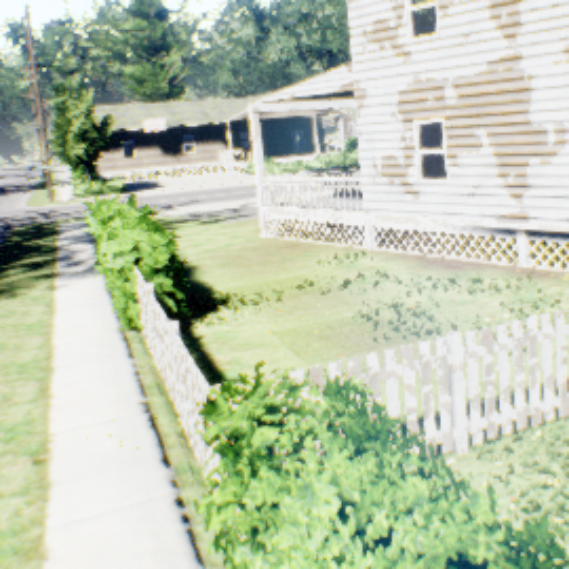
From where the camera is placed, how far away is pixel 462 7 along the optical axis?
47.4 feet

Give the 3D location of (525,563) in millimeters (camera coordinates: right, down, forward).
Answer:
(994, 1122, 2779)

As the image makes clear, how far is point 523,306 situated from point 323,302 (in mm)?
3984

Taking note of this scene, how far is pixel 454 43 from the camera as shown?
14855 mm

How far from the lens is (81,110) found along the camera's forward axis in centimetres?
4370

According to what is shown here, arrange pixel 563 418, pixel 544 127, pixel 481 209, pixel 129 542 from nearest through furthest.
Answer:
1. pixel 129 542
2. pixel 563 418
3. pixel 544 127
4. pixel 481 209

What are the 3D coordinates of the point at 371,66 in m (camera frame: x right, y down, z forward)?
(2.34, -5.77, 17.09)

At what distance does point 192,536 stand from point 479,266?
10881mm

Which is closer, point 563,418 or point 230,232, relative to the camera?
point 563,418

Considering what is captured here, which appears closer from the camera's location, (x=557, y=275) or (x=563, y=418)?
(x=563, y=418)

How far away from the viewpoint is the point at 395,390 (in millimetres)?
6797

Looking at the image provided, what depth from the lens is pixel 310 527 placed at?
313 cm

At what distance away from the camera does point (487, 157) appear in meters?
14.9

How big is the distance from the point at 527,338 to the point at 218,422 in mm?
4154

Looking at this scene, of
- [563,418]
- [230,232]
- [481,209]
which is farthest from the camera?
[230,232]

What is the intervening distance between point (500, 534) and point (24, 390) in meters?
8.68

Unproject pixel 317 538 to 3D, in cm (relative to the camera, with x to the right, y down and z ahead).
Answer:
(16, 109, 309)

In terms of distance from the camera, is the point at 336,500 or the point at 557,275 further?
the point at 557,275

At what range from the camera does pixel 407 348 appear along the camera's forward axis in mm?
6750

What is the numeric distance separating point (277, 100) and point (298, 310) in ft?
31.2

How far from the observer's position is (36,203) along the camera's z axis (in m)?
44.1

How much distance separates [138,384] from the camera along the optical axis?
10150 mm

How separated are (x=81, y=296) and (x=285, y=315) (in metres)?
5.60
